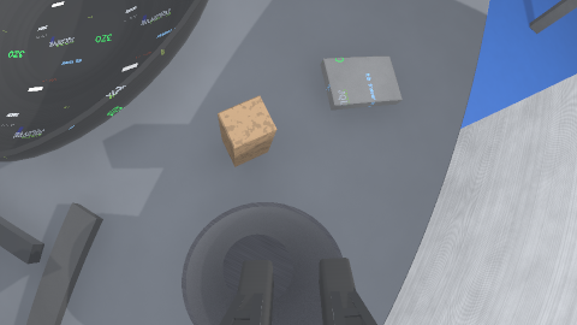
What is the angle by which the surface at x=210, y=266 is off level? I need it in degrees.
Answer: 76°
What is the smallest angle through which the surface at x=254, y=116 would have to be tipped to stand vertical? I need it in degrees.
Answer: 90°
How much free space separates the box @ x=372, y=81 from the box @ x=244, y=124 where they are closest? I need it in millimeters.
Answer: 56 millimetres
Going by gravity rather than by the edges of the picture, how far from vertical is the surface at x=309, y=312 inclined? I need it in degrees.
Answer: 13°
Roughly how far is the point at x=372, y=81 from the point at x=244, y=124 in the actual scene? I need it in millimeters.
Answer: 116 millimetres
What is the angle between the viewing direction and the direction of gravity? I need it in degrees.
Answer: 14°
